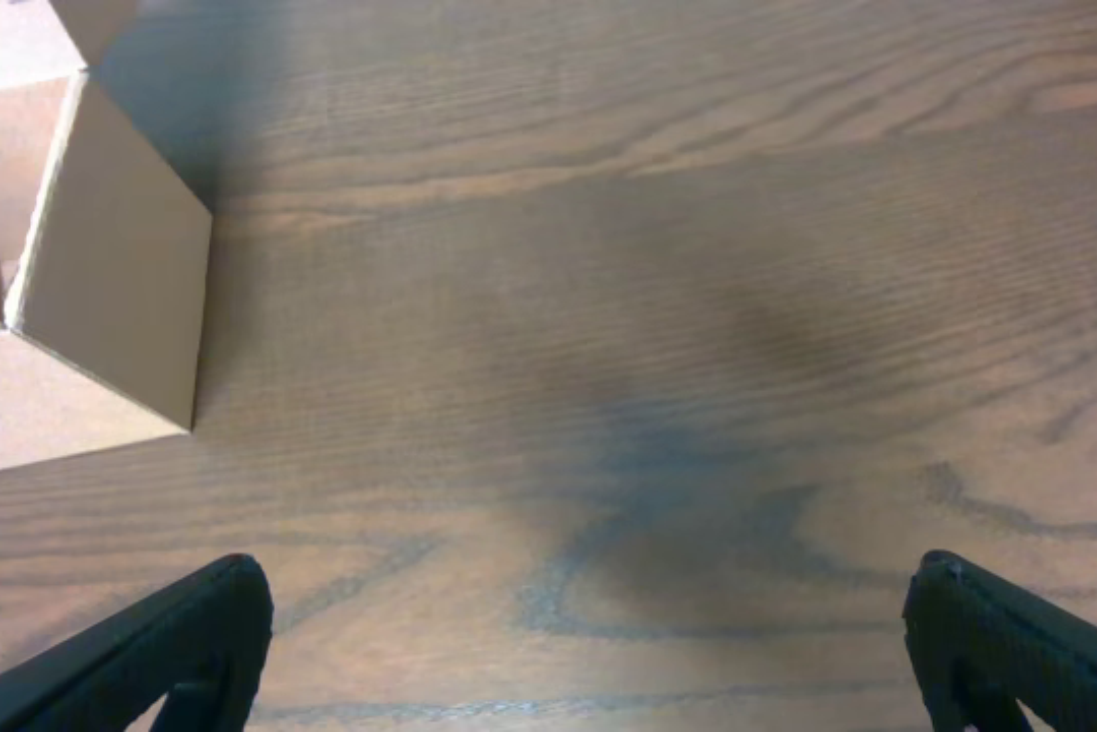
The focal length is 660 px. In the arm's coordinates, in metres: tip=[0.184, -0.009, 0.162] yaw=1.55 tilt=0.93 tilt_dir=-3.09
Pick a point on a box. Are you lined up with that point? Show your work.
Box: pixel (80, 220)
Spot straight below the gripper: (623, 675)
Gap right in the picture ~ -0.208 m
Gap up in the picture ~ 0.156 m
Picture right, in the arm's axes = (cos(yaw), sin(yaw)) = (cos(1.55), sin(1.55)) = (0.021, 1.000)
Picture up, in the arm's axes = (-sin(yaw), cos(yaw)) = (-1.000, 0.021)
Move = gap right * picture right + gap up * picture up = -0.208 * (0.021, 1.000) + 0.156 * (-1.000, 0.021) = (-0.160, -0.205) m
Goal = tip + move = (0.184, -0.009) + (-0.160, -0.205) = (0.024, -0.214) m
Length of the move = sqrt((-0.160)**2 + (-0.205)**2) = 0.260 m
Lined up (within 0.02 m)? 0.260 >= 0.02, so no
